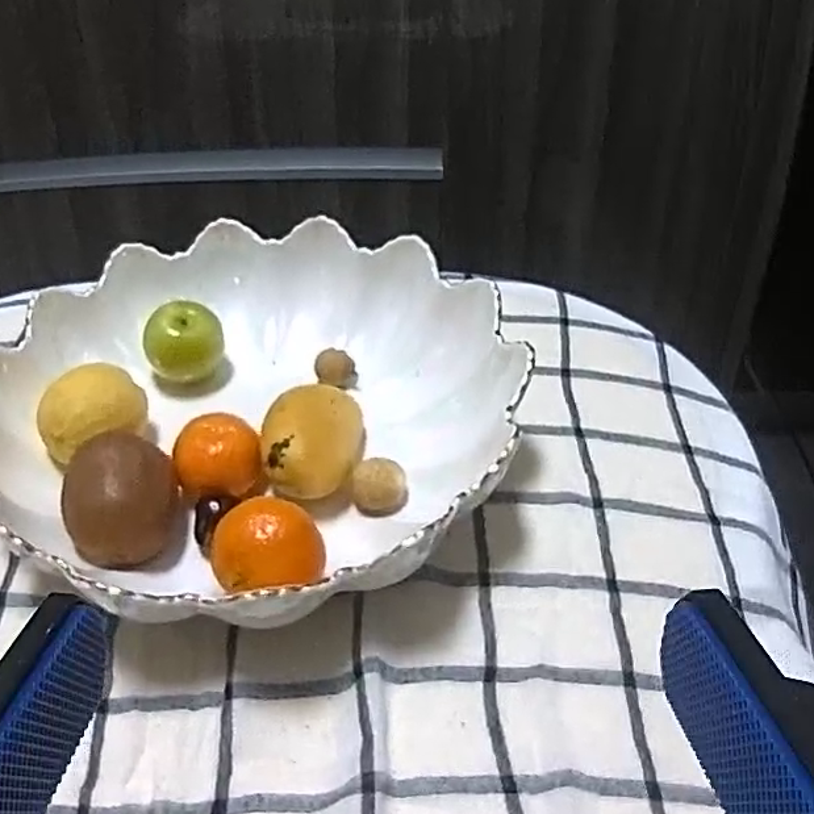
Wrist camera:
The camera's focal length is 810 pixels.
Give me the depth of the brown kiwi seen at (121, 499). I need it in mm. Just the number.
350
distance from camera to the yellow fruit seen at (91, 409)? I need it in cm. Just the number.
38.7
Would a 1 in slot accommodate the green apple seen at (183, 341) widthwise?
no
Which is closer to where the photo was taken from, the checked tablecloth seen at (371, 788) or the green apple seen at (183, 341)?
checked tablecloth
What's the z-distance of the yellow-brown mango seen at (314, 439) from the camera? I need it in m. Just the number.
0.381
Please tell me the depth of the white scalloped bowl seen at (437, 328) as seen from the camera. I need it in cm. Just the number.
45.9
